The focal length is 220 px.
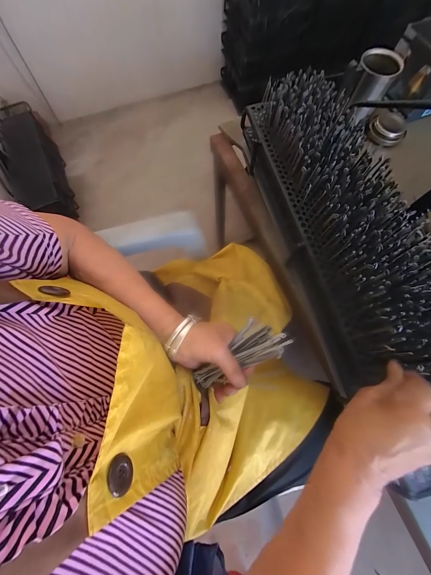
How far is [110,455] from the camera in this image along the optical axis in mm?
161

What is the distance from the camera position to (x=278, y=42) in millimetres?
904

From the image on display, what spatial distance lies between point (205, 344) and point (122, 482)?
133mm

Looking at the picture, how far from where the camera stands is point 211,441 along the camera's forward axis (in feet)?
0.872

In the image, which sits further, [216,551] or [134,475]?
[216,551]

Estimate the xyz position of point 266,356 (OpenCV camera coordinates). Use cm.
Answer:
(6.5, 8.8, 27.3)

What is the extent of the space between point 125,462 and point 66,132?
1566 mm

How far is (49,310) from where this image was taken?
0.193 m

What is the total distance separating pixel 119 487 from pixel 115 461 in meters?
0.017

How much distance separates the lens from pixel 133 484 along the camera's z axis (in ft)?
0.559

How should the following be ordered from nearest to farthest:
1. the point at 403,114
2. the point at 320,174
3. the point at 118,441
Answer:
the point at 118,441 → the point at 320,174 → the point at 403,114

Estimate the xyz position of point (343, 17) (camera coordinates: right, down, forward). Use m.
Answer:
(0.512, -1.082, 0.863)

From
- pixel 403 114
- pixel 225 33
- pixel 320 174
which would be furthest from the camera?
pixel 225 33

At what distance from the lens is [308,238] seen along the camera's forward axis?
31.9 centimetres

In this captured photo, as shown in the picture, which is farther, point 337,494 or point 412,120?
point 412,120

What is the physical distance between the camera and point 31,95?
38.35 inches

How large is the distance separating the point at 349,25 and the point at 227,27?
522 mm

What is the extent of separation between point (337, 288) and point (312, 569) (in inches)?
10.50

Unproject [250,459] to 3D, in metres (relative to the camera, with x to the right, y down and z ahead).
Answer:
(0.050, 0.245, 0.306)

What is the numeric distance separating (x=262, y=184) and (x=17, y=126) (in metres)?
1.027

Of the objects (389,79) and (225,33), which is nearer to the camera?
(389,79)

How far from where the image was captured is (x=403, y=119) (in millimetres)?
464

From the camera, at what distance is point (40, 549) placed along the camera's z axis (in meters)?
0.112
